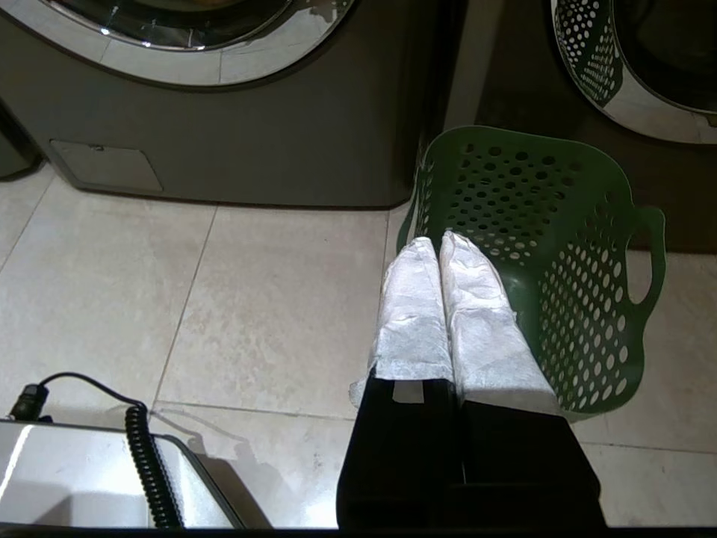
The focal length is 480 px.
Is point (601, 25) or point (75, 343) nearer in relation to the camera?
point (601, 25)

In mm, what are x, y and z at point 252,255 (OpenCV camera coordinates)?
(-202, -26, 948)

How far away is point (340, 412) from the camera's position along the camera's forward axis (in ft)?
2.603

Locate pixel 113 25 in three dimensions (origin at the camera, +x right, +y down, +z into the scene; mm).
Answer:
(-323, -323, 662)

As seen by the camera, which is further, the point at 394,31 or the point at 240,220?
the point at 240,220

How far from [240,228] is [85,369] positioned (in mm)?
362

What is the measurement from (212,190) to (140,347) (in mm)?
318

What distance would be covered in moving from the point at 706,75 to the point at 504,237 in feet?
1.235

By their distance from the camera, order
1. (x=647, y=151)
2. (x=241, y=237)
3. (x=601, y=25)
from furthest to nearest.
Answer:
(x=241, y=237) > (x=647, y=151) > (x=601, y=25)

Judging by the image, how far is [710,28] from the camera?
1.764ft

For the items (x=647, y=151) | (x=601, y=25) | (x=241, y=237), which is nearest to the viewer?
(x=601, y=25)

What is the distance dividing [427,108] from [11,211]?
83.9cm

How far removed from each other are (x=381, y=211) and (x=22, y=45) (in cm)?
62.3

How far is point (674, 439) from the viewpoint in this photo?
0.764 meters

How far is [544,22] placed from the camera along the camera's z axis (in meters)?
0.578

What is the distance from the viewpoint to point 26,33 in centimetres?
68.9

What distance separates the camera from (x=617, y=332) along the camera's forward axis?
0.568m

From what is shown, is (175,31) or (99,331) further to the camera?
(99,331)

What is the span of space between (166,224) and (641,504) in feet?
3.207

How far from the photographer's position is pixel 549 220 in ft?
2.560

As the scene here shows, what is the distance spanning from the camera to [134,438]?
0.508 m

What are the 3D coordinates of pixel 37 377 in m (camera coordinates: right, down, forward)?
(-0.524, 0.178, 0.829)

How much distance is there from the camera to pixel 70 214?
0.997 m
